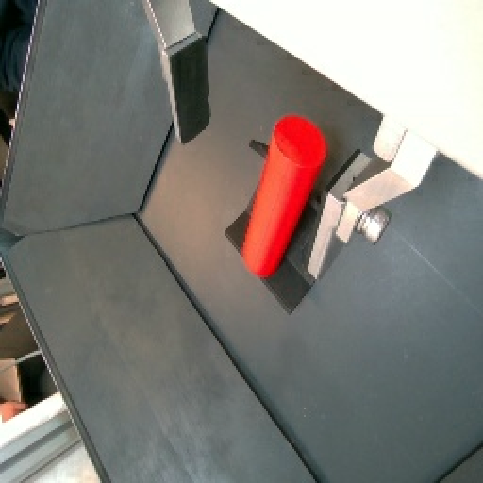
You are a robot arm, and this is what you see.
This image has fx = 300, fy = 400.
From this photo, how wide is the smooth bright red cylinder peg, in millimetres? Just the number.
49
